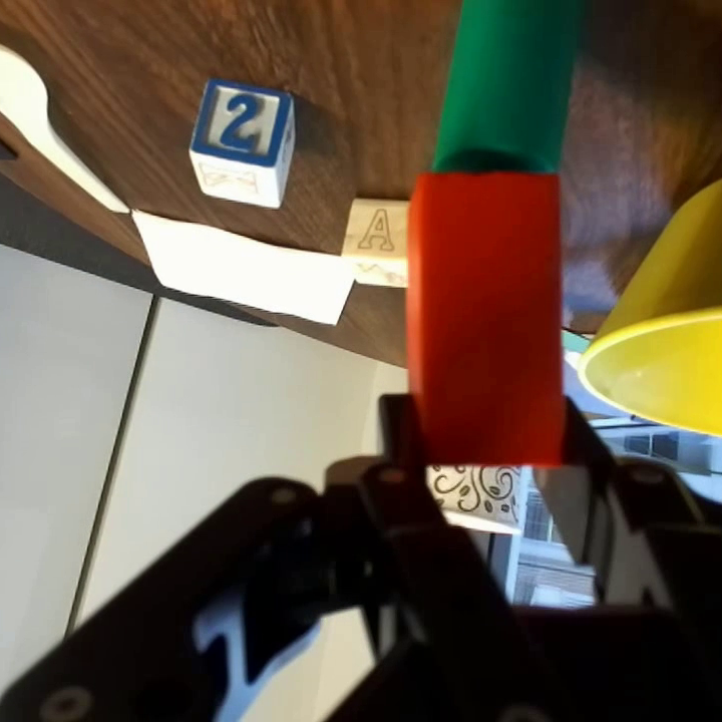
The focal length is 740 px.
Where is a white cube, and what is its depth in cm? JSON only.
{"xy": [373, 252], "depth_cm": 31.0}
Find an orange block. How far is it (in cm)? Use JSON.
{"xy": [484, 294], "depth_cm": 15.2}
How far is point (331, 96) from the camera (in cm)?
25.2
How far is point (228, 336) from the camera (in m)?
1.78
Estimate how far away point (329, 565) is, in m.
0.12
